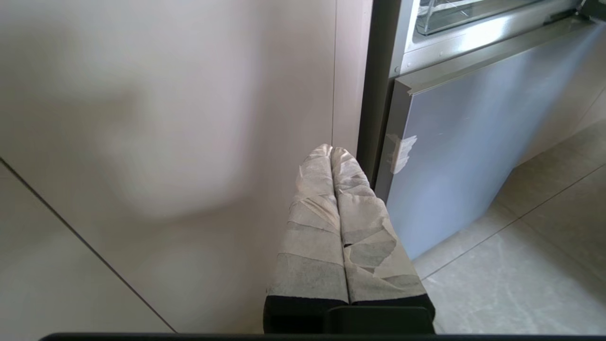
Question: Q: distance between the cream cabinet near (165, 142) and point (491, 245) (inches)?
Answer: about 47.3 in

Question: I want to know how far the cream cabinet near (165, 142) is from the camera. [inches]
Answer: about 17.7 in

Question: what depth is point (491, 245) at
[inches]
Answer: about 45.8 in

